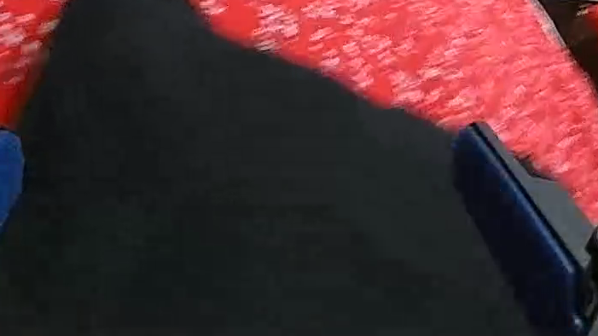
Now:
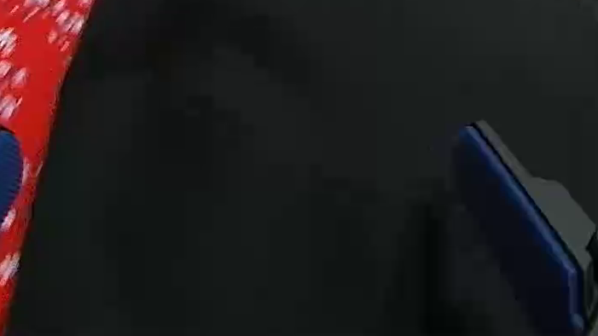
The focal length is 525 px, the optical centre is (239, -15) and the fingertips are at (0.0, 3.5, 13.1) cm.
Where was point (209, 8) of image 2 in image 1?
[150, 62]
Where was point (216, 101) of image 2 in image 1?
[149, 149]
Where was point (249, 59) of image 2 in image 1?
[174, 119]
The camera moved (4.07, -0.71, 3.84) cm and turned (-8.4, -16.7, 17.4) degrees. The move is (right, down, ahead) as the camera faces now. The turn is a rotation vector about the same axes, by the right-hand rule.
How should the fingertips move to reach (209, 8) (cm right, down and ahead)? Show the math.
Same point in image 1: (150, 62)
Lens distortion: small
Corrected for the turn = (150, 62) rotated by (8.4, 16.7, -17.4) degrees = (317, -15)
Parallax in x = 317 − 209 = 108 px
Pixels from centre = 317 − 239 = 78 px
Depth = (focal length × move right − pixels from centre × move ahead) ÷ parallax = (525 × 4.07 − 78 × 3.84) ÷ 108 = (2136.75 − 299.52) ÷ 108 = 1837.23 ÷ 108 = 17.0 cm
Right of the camera = (x − centre x) × depth ÷ focal length = (209 − 239) × 17.0 ÷ 525 = -1.0 cm
Down from the camera = (y − centre y) × depth ÷ focal length = (8 − (-15)) × 17.0 ÷ 525 = 0.7 cm
Offset = (right, down, depth) − fingertips = (-1.0, 0.7, 17.0) − (0.0, 3.5, 13.1) = (-1.0, -2.8, 3.9) cm
Between the fingers? no
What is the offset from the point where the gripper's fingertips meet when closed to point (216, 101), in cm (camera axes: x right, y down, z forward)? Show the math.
Same point in image 1: (149, 149)
Lens distortion: small
Corrected for the turn = (149, 149) rotated by (8.4, 16.7, -17.4) degrees = (342, 65)
Parallax in x = 342 − 216 = 126 px
Pixels from centre = 342 − 239 = 103 px
Depth = (focal length × move right − pixels from centre × move ahead) ÷ parallax = (525 × 4.07 − 103 × 3.84) ÷ 126 = (2136.75 − 395.52) ÷ 126 = 1741.23 ÷ 126 = 13.8 cm
Right of the camera = (x − centre x) × depth ÷ focal length = (216 − 239) × 13.8 ÷ 525 = -0.6 cm
Down from the camera = (y − centre y) × depth ÷ focal length = (101 − (-15)) × 13.8 ÷ 525 = 3.0 cm
Offset = (right, down, depth) − fingertips = (-0.6, 3.0, 13.8) − (0.0, 3.5, 13.1) = (-0.6, -0.5, 0.7) cm
Between the fingers? maybe
